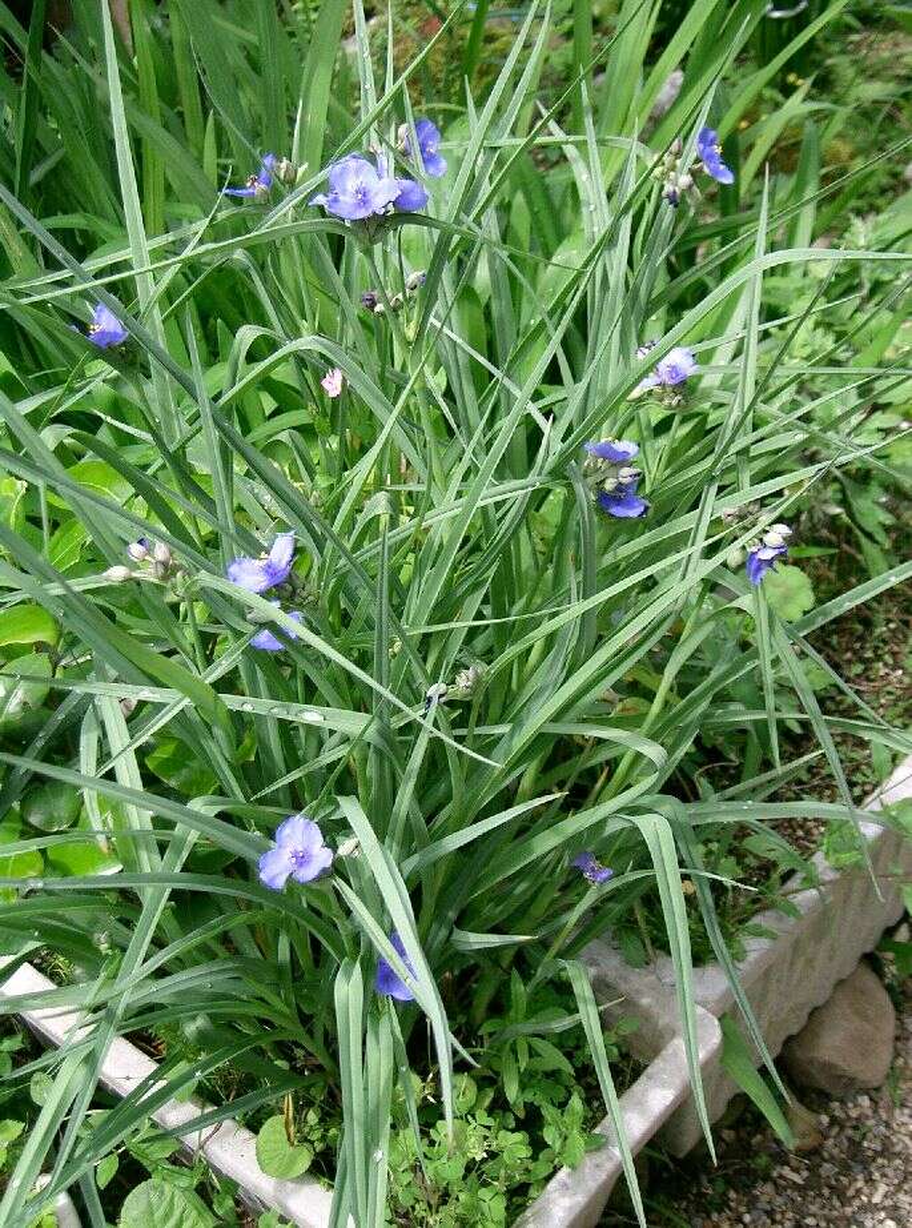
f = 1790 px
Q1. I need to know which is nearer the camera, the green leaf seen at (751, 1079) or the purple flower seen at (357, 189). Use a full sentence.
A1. Looking at the green leaf seen at (751, 1079) and the purple flower seen at (357, 189), what sits nearer the lens is the purple flower.

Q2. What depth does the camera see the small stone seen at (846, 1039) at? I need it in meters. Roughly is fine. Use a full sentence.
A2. The distance between the lens and the small stone seen at (846, 1039) is 1.15 m.

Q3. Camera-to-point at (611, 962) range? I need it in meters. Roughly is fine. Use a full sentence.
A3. The distance between the lens and the point at (611, 962) is 1.00 m.

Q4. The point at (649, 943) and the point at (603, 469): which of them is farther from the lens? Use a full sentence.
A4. Out of the point at (649, 943) and the point at (603, 469), the one further from the camera is the point at (649, 943).

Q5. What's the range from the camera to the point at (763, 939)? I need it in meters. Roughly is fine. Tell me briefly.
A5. The depth of the point at (763, 939) is 1.02 m.

